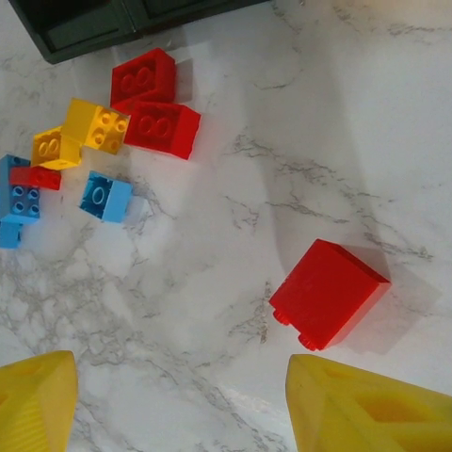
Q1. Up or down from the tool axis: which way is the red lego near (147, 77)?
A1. Up.

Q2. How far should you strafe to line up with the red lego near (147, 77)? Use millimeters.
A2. Left by 26 mm.

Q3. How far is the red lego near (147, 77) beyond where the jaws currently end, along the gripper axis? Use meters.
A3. Approx. 0.210 m.

